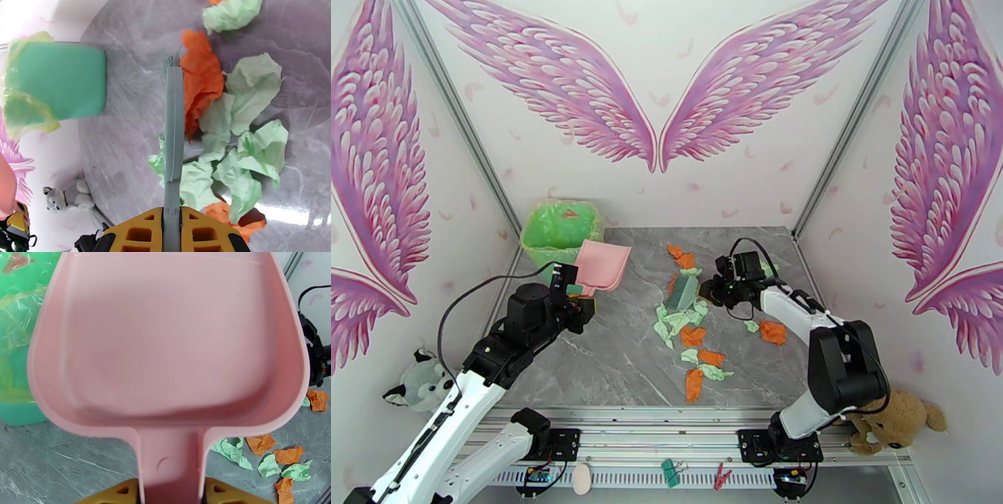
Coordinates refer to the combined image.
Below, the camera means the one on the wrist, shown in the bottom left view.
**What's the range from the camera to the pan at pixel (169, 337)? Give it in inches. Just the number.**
4.7

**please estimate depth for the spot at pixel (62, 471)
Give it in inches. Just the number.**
11.8

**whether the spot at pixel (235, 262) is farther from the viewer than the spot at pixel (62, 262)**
yes

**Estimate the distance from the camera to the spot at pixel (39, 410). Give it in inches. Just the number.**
11.2

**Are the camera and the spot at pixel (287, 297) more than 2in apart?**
yes

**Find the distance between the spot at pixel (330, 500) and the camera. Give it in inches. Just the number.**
13.5

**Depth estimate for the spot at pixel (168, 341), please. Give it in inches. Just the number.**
4.7

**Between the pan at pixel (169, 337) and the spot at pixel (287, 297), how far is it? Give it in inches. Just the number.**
2.9

